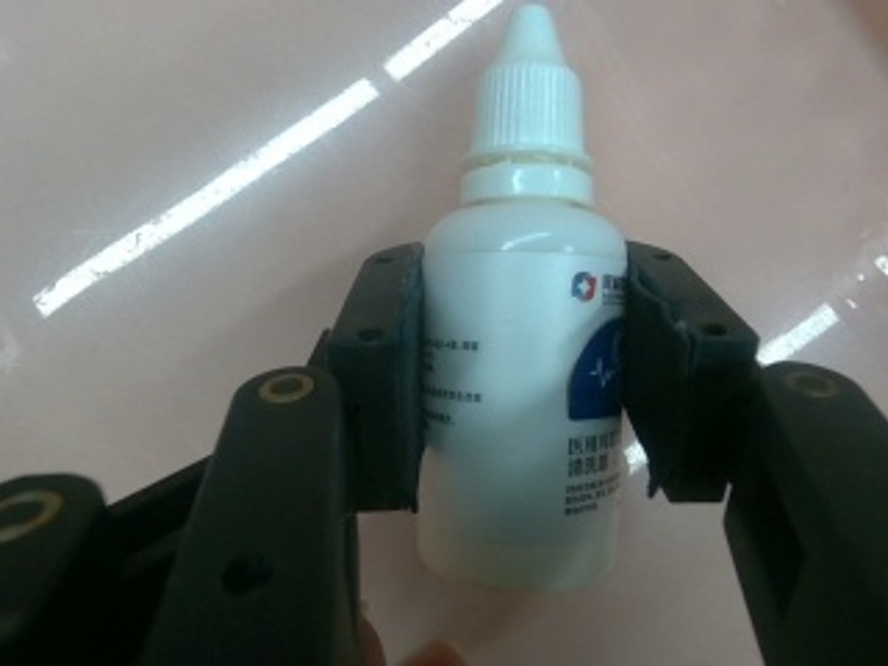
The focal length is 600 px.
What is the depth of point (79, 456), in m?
0.107
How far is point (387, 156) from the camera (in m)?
0.107
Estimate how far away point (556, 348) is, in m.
0.085
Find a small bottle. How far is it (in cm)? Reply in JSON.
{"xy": [523, 253], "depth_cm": 8.2}
